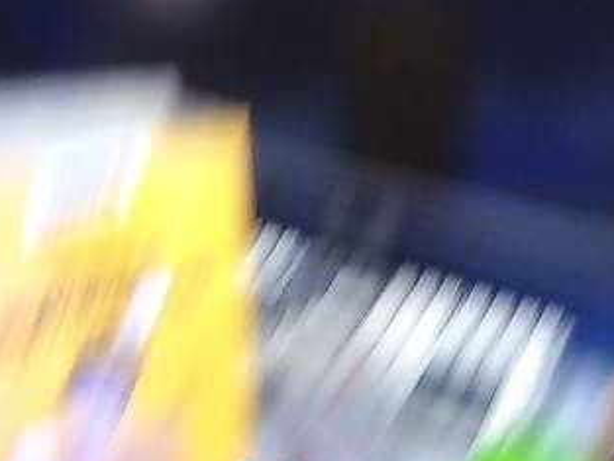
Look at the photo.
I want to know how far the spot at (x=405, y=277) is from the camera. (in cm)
78.8

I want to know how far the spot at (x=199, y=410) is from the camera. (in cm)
45.8

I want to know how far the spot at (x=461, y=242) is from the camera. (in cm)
75.4

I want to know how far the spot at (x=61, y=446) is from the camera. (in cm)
42.1

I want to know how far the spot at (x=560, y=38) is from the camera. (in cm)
52.7

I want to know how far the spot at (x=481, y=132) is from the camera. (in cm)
57.5

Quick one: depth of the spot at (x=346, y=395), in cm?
62.2

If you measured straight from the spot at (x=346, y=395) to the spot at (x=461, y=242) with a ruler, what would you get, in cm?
19.7

